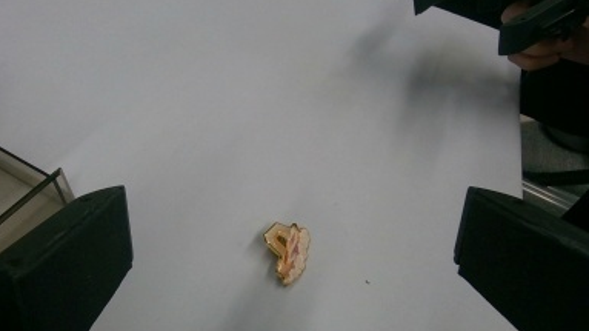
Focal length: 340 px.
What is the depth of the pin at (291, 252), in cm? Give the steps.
Physical size ~ 3.0 cm
Endpoints: (282, 225), (300, 275)
Apparent size = sqrt((300 - 282)**2 + (275 - 225)**2) = 53 px
Depth = focal length * physical size / apparent size = 340 * 3.0 / 53 = 19.2 cm
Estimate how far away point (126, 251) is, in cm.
8.4
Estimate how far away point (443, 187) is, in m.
0.257
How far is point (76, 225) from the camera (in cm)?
6.7
